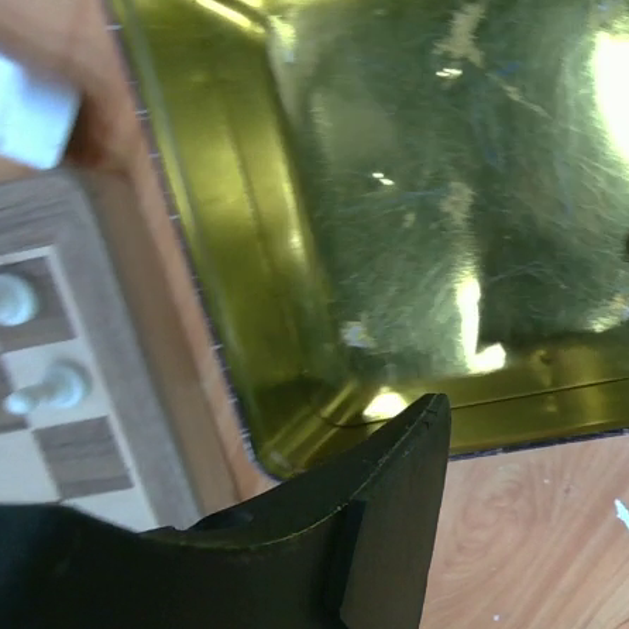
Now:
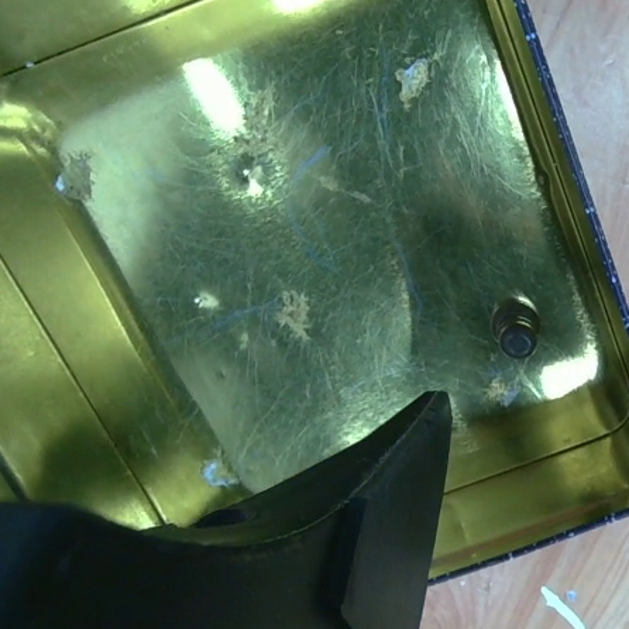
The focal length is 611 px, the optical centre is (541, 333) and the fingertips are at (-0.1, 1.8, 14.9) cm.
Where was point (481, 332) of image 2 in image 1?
[616, 247]
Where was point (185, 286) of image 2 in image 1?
[370, 164]
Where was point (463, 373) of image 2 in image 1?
[591, 282]
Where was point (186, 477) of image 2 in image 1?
[332, 334]
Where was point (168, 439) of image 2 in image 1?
[323, 297]
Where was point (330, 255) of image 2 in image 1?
[500, 157]
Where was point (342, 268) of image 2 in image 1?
[508, 170]
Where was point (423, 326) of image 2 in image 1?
[566, 234]
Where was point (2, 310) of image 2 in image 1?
[220, 157]
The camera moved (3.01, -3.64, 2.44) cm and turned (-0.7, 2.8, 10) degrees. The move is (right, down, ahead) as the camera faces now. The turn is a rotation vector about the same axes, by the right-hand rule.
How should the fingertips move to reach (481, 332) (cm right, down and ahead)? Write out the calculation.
Same point in image 1: (616, 247)
Lens distortion: small
Without the rotation = (616, 247) rotated by (0.7, -2.8, -10) degrees = (569, 231)
Disparity in y = 231 - 332 = -101 px
Pixels from centre = 231 - 333 = -102 px
Depth = (focal length × move down - pixels from centre × move ahead) / disparity = (611 × (-3.64) - (-102) × 2.44) / (-101) = (-2224.04 - (-248.88)) / (-101) = -1975.16 / (-101) = 19.6 cm
Right of the camera = (x - centre x) × depth / focal length = (481 - 541) × 19.6 / 611 = -1.9 cm
Down from the camera = (y - centre y) × depth / focal length = (332 - 333) × 19.6 / 611 = 0.0 cm
From the fingertips = (right, down, depth) - fingertips = (-1.9, 0.0, 19.6) - (-0.1, 1.8, 14.9) = (-1.8, -1.8, 4.7) cm
Would the fingertips close on that exact spot? no
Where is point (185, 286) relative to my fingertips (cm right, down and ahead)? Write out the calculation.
Same point in image 1: (370, 164)
Lens distortion: small
Without the rotation = (370, 164) rotated by (0.7, -2.8, -10) degrees = (309, 189)
Disparity in x = 309 - 185 = 124 px
Pixels from centre = 309 - 541 = -232 px
Depth = (focal length × move right - pixels from centre × move ahead) / disparity = (611 × 3.01 - (-232) × 2.44) / 124 = (1839.11 - (-566.08)) / 124 = 2405.19 / 124 = 19.4 cm
Right of the camera = (x - centre x) × depth / focal length = (185 - 541) × 19.4 / 611 = -11.3 cm
Down from the camera = (y - centre y) × depth / focal length = (286 - 333) × 19.4 / 611 = -1.5 cm
From the fingertips = (right, down, depth) - fingertips = (-11.3, -1.5, 19.4) - (-0.1, 1.8, 14.9) = (-11.2, -3.3, 4.5) cm
Would the fingertips close on that exact spot? no
